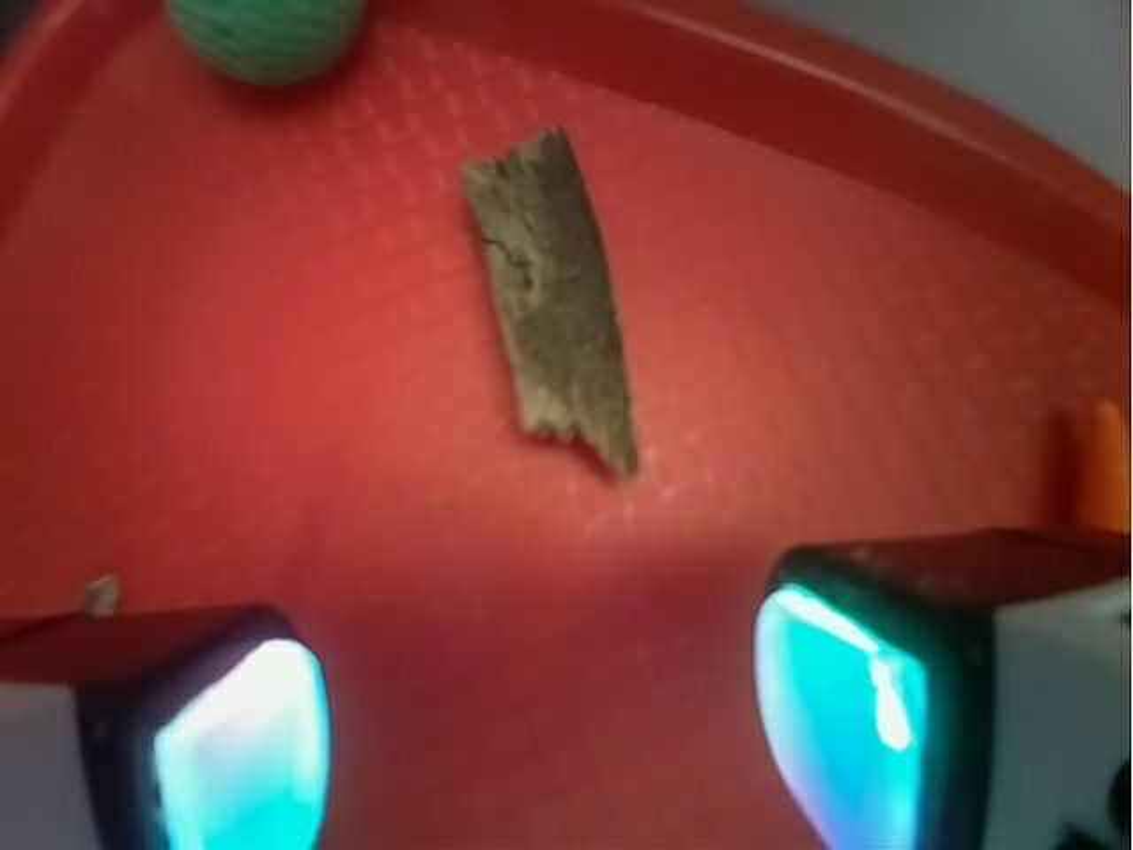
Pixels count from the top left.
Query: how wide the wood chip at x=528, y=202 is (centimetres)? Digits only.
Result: 2.0
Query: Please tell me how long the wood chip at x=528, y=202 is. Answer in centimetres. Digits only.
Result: 5.5
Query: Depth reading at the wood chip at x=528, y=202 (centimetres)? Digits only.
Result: 10.3
